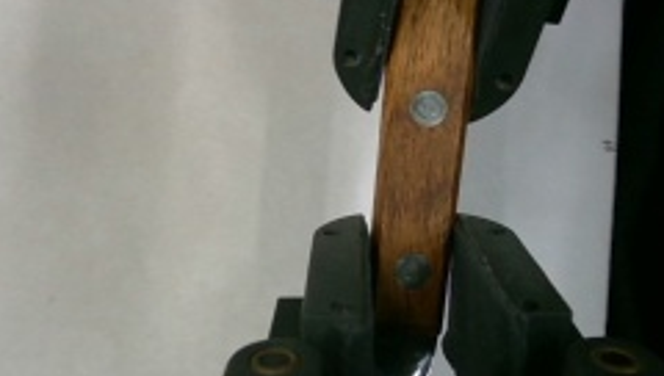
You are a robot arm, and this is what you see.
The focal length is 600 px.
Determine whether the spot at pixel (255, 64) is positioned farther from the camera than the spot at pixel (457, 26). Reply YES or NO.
YES

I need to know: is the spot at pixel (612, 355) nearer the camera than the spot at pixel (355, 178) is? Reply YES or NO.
YES

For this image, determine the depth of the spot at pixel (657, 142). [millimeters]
180

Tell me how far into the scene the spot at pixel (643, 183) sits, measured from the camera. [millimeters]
178

